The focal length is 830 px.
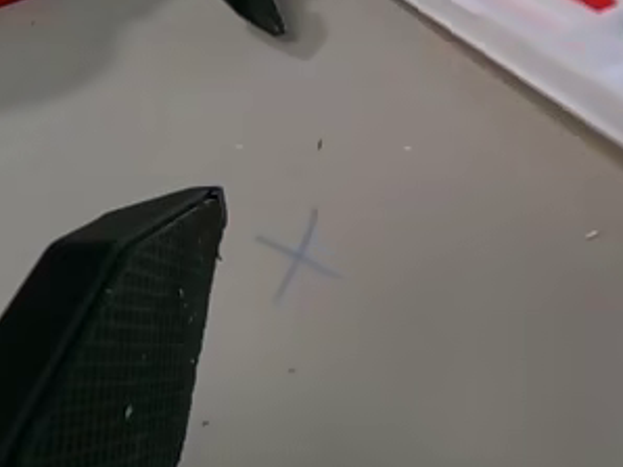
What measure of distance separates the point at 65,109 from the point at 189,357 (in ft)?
0.672

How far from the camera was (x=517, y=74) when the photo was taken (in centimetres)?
24.9

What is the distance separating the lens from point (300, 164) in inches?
9.48

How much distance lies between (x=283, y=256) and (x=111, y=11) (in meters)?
0.151

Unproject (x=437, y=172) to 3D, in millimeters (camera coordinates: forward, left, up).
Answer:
(228, -35, 17)

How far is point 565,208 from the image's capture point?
0.209m

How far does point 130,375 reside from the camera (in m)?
0.078

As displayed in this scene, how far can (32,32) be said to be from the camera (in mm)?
318

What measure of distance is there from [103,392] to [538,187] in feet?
0.541

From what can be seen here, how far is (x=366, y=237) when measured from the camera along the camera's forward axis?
21.6 cm

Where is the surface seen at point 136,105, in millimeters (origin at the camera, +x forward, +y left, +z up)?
(275, 55, 42)

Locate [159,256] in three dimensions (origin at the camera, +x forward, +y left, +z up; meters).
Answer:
(0.086, 0.015, -0.002)

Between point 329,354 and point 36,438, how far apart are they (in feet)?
0.438

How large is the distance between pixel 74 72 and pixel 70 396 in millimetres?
246

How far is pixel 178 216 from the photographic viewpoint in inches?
3.68

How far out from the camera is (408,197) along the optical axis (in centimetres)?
22.3

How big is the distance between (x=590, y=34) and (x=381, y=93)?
0.244 feet

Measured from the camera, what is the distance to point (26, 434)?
0.206ft
